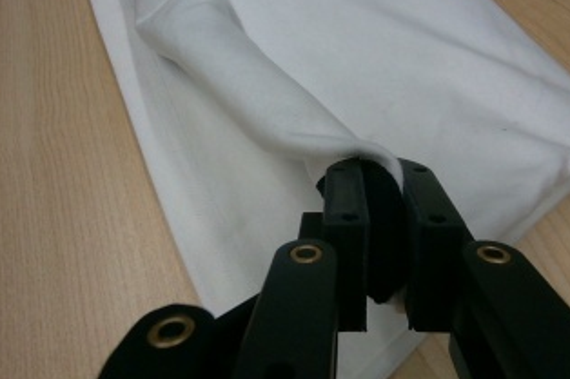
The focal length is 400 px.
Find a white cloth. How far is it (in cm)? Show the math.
Location: (354, 48)
Edges: (136, 133), (528, 38)
Size in pixels = sqrt((528 - 136)^2 + (133 - 38)^2) = 403 px
Actual size ≈ 19.5 cm
Depth = focal length * actual size / size in pixels = 400 * 19.5 / 403 = 19.4 cm
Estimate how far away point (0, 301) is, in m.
0.135
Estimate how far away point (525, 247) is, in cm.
15.4
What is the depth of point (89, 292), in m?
0.138
